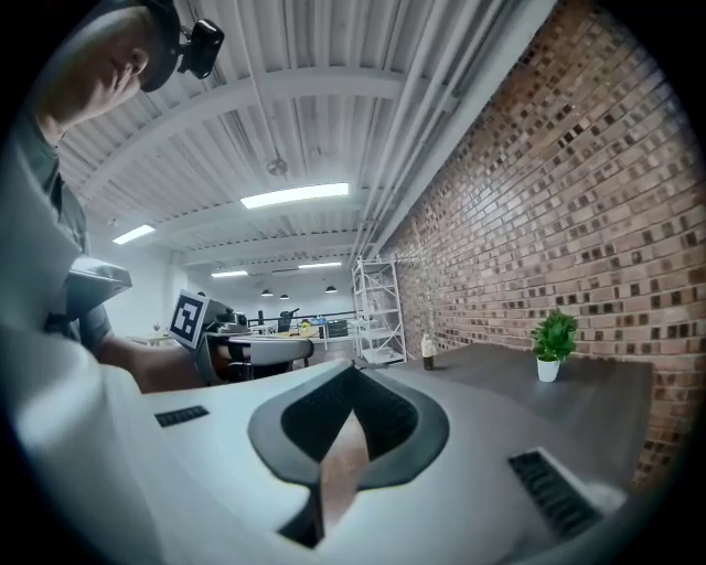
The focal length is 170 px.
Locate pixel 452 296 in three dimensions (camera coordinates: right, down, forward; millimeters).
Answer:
(943, 171, 1433)

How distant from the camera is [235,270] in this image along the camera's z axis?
13.543 feet

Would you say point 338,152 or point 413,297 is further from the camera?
point 413,297

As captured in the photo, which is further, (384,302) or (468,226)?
(384,302)

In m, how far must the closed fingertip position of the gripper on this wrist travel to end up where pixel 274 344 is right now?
0.116

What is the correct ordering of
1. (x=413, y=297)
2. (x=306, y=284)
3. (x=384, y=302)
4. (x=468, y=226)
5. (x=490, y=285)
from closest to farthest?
(x=490, y=285)
(x=468, y=226)
(x=413, y=297)
(x=384, y=302)
(x=306, y=284)

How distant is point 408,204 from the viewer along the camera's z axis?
6.837 ft

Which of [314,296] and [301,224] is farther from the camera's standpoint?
[314,296]

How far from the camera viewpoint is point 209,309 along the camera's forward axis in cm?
16.6

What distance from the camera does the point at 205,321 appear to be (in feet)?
0.521

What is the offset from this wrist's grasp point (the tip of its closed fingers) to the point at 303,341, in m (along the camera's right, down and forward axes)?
(-0.054, 0.026, 0.088)

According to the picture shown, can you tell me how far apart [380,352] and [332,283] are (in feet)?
8.105

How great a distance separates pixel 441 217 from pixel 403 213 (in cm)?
89.4

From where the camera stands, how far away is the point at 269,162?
1208 millimetres

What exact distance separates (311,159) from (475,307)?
233.8 centimetres

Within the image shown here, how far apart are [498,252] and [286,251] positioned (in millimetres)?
3869

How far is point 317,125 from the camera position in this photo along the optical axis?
1312 millimetres

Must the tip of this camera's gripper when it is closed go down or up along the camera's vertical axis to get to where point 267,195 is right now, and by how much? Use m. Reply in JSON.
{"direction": "up", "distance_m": 0.897}

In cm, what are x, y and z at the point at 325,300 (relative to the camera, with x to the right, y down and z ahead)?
(-78.2, 64.5, 469.8)

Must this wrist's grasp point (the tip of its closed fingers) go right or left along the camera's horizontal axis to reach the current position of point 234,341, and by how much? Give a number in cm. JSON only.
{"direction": "left", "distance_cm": 13.7}

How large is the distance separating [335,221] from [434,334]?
110.83 inches

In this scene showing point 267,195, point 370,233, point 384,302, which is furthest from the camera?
point 384,302

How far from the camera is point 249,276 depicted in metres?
4.502

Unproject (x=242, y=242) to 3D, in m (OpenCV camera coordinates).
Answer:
(-2.778, -0.902, 3.662)

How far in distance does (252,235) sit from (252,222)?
629 millimetres

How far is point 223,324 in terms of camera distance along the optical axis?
18.8cm

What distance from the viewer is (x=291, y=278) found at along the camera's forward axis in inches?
182.93
